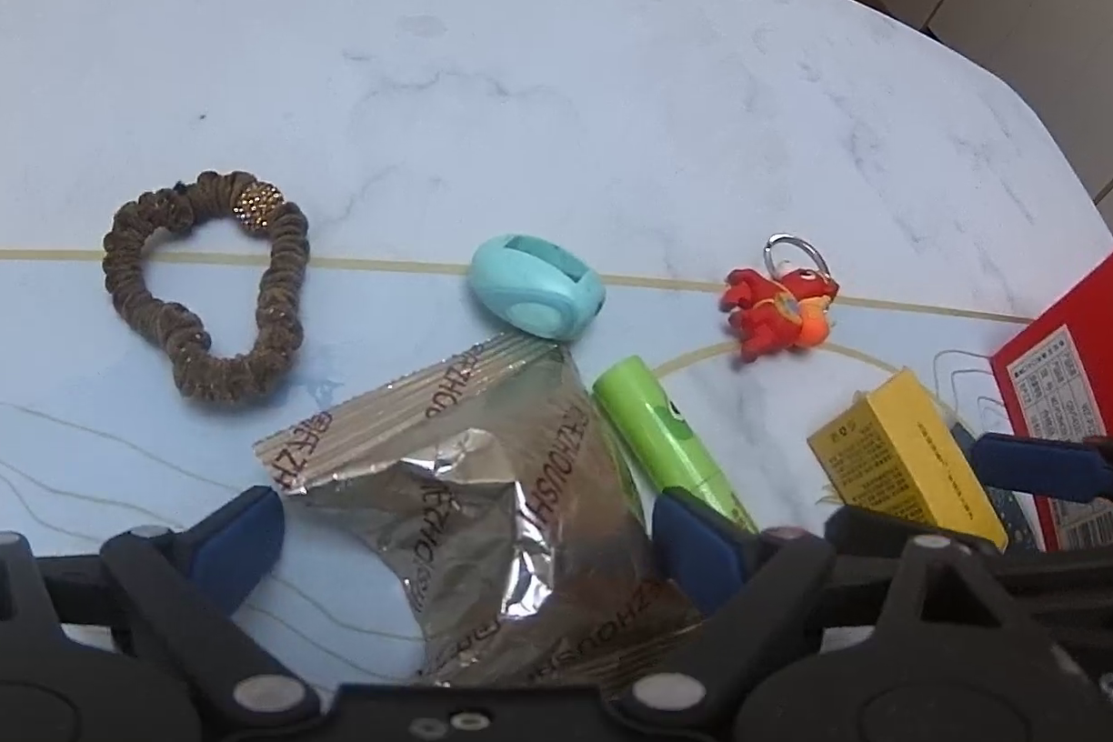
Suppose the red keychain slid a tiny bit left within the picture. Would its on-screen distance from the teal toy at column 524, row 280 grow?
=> No.
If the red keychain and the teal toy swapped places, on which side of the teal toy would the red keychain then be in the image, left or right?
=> Left.
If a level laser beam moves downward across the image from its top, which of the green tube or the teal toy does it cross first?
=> The teal toy.
